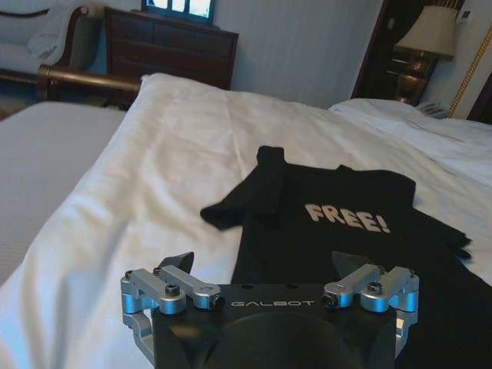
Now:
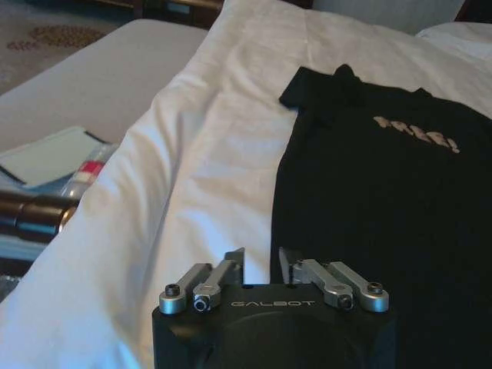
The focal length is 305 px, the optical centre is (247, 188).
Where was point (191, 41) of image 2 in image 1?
[105, 126]
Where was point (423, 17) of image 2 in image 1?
[327, 88]
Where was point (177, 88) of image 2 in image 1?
[68, 225]
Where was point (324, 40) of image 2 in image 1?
[249, 126]
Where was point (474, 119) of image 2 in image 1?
[415, 212]
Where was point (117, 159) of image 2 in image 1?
out of view
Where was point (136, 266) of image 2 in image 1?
out of view
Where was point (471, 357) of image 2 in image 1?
out of view
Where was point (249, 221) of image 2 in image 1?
out of view
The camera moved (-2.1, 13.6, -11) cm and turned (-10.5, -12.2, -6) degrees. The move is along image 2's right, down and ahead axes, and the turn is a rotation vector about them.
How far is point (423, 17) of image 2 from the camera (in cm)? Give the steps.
Match in image 1: (327, 88)
Lens distortion: small
With the camera's turn undone = (327, 88) rotated by (10.5, 12.2, 6) degrees = (428, 23)
Disparity in y = 23 - 17 = 6 px, too small to triangulate
Estimated depth ≈ 319.5 cm
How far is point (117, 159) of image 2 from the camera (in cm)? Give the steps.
Match in image 1: out of view, so can't triangulate
Estimated depth ≈ 40.3 cm
